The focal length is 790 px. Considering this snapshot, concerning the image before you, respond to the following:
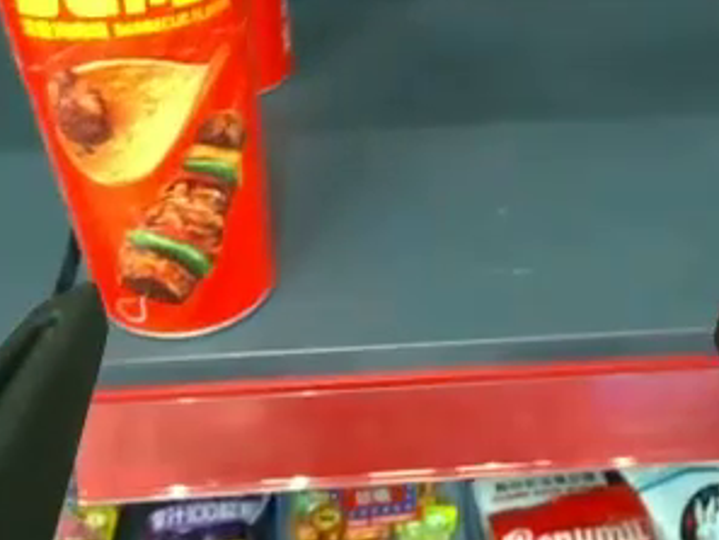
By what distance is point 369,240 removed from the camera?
0.310m

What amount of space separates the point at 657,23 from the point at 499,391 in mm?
284

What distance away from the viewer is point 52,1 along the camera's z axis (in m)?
0.202

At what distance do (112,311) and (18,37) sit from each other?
9.4 cm

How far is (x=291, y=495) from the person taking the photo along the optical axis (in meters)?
0.639

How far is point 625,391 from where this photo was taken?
0.264 meters

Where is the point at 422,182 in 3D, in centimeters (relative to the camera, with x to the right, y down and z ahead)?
(2.6, -3.6, 33.9)

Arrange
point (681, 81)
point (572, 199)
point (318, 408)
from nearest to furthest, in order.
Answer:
point (318, 408), point (572, 199), point (681, 81)

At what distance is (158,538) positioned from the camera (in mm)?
638

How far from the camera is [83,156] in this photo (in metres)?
0.230

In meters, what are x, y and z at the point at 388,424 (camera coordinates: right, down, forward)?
(0.009, 0.052, 0.262)

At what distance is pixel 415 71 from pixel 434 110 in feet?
0.128

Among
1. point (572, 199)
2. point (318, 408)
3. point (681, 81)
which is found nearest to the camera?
point (318, 408)

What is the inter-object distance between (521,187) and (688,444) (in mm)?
124

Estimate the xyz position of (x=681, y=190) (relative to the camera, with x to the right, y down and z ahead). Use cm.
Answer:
(13.3, -3.2, 33.5)

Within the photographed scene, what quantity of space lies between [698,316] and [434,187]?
11.7 centimetres

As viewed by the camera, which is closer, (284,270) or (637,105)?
(284,270)

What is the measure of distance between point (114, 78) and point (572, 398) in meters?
0.171

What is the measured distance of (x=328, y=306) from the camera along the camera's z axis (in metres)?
0.280

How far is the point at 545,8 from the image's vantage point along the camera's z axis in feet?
1.533

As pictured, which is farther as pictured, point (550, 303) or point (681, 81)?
point (681, 81)

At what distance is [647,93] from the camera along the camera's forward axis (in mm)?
396
